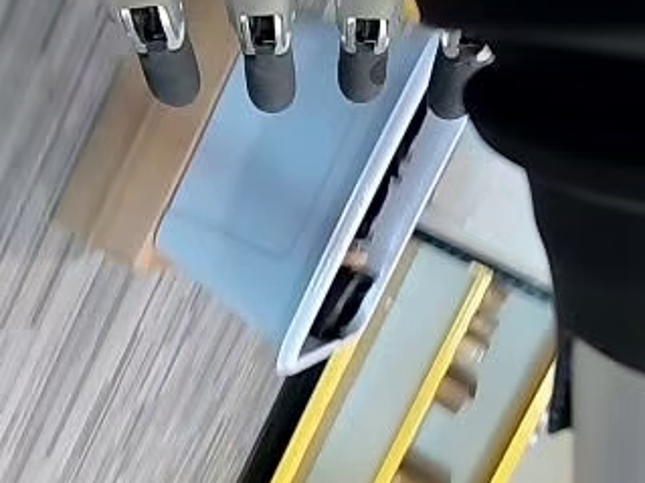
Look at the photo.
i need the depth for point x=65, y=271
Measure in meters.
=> From where the picture was taken, point x=65, y=271 is about 0.815 meters away.
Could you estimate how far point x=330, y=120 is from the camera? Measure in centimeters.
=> The camera sees point x=330, y=120 at a depth of 67.0 centimeters.
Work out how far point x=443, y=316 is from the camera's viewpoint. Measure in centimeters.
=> Point x=443, y=316 lies at roughly 189.0 centimeters from the camera.
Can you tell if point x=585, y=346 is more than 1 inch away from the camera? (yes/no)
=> Yes
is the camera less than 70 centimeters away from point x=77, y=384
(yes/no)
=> No
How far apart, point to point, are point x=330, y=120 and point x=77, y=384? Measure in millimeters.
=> The real-world distance between point x=330, y=120 and point x=77, y=384 is approximately 580 millimeters.
